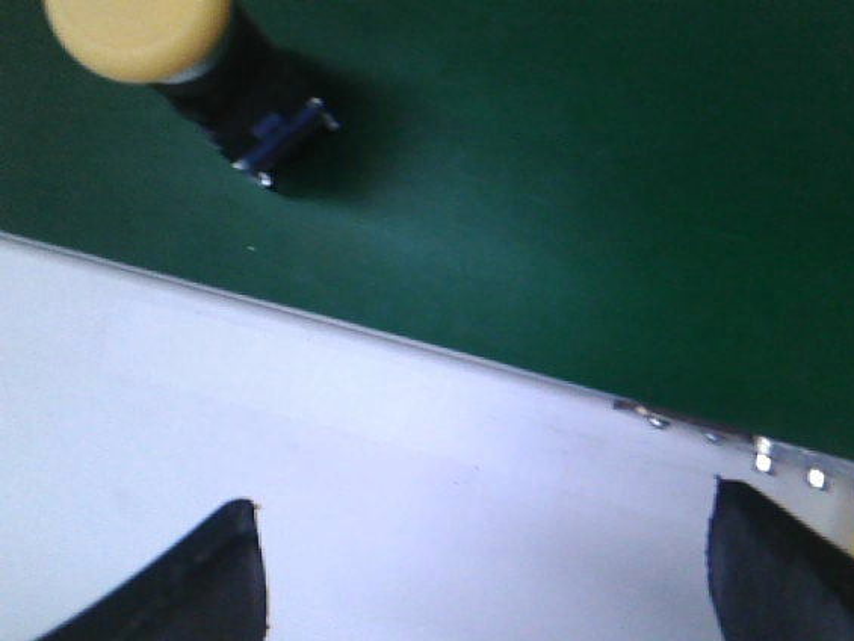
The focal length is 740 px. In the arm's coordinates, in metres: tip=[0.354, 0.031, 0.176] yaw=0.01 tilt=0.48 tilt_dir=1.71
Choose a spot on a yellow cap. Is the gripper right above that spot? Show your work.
Yellow cap: at (132, 41)
Where the gripper would land: (526, 480)
Gap right in the picture ≈ -0.069 m
Gap up in the picture ≈ 0.097 m
Picture right, in the arm's axes = (cos(yaw), sin(yaw)) = (cos(0.01), sin(0.01)) = (1.000, 0.010)
Picture up, in the arm's axes = (-sin(yaw), cos(yaw)) = (-0.010, 1.000)
Move = gap right × picture right + gap up × picture up = -0.069 × (1.000, 0.010) + 0.097 × (-0.010, 1.000) = (-0.070, 0.096) m
Target = tip + move = (0.354, 0.031) + (-0.070, 0.096) = (0.284, 0.127) m
Length of the move = √((-0.070)² + 0.096²) = 0.119 m
Lined up (within 0.02 m)? 0.119 ≥ 0.02, so no
